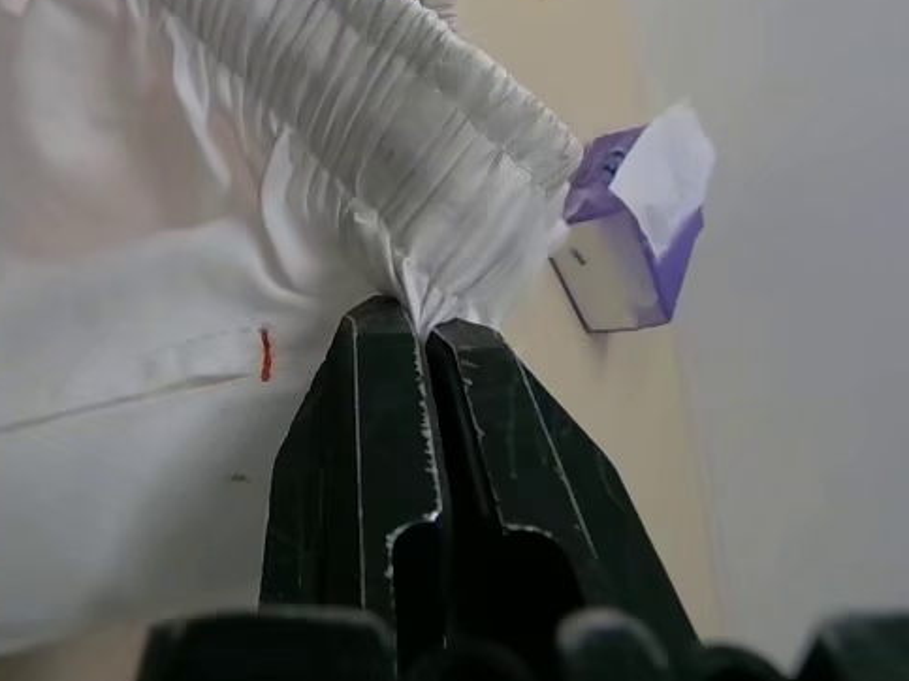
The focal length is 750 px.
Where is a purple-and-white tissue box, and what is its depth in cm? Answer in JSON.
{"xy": [633, 213], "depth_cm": 44.6}
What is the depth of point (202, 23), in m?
0.11
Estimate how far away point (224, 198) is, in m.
0.11
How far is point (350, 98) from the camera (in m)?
0.10
